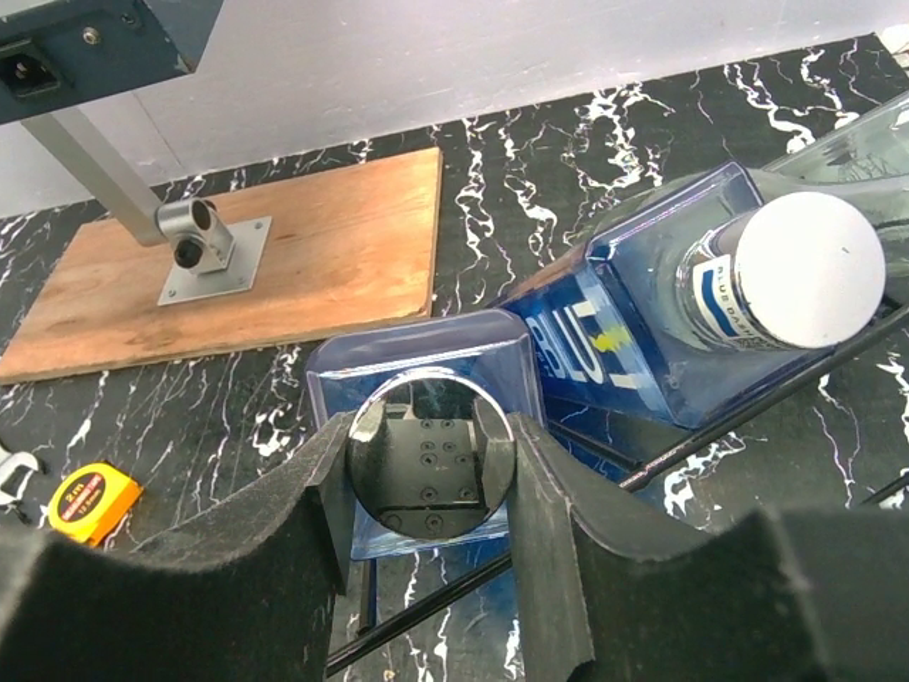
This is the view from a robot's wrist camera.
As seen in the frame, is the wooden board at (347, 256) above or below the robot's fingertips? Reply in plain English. The wooden board at (347, 256) appears above the robot's fingertips in the frame.
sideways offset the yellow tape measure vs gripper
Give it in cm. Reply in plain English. Should be 24.5 centimetres left.
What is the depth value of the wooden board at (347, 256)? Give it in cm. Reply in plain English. The wooden board sits about 55.1 centimetres away.
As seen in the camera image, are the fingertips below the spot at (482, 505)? No.
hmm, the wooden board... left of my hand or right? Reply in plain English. Left, judging by the image.
